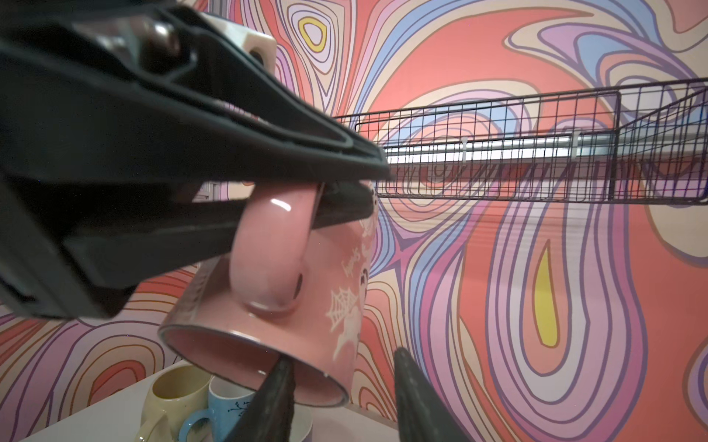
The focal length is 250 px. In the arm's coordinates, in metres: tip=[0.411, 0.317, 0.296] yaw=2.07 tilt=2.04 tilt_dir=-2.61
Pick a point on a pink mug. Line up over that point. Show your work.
Pink mug: pixel (329, 291)
Spot straight below the gripper: (336, 361)
Offset right in the picture ≈ -0.005 m
Offset up in the picture ≈ 0.004 m
Picture right, in the arm's axes = (cos(yaw), sin(yaw)) = (cos(2.07), sin(2.07)) = (-0.479, 0.878)
Picture up, in the arm's axes = (-sin(yaw), cos(yaw)) = (-0.878, -0.479)
Move = offset right · picture right + offset up · picture up = -0.005 · (-0.479, 0.878) + 0.004 · (-0.878, -0.479) = (-0.001, -0.006) m
New position = tip + move = (0.411, 0.317) + (-0.001, -0.006) = (0.410, 0.311) m
Length of the move = √((-0.001)² + (-0.006)²) = 0.006 m
Lined up to begin with (within 0.02 m)? 0.006 < 0.02, so yes
